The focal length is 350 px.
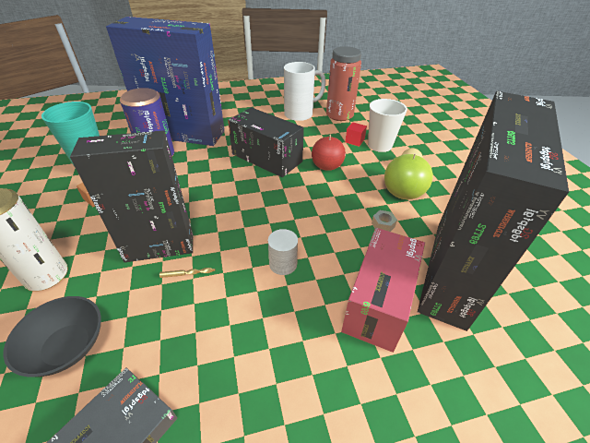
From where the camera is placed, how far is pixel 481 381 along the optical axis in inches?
14.87

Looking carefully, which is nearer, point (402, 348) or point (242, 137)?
point (402, 348)

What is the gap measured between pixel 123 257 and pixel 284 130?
32.9 centimetres

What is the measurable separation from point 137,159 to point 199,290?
0.598 feet

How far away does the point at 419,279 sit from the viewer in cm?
47.6

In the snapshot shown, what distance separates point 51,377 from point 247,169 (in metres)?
0.424

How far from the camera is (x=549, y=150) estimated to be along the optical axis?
30.9 centimetres

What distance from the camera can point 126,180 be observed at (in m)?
0.397

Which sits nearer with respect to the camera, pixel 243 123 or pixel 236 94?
pixel 243 123

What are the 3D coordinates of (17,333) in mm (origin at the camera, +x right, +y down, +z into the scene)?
(-305, 123, 380)

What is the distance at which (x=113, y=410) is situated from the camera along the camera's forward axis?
1.070ft

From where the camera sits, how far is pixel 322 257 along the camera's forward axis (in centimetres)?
50.0

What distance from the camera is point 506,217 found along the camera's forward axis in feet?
0.997

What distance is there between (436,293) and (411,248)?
59mm

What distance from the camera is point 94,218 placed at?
1.805 ft

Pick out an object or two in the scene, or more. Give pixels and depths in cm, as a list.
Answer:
- bowl [53,337]: 40.1 cm
- cup [384,124]: 65.2 cm
- box [495,208]: 30.3 cm
- jar [343,83]: 72.7 cm

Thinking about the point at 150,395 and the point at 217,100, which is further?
the point at 217,100

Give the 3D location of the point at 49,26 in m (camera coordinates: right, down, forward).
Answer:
(-1.099, -0.872, 1.545)
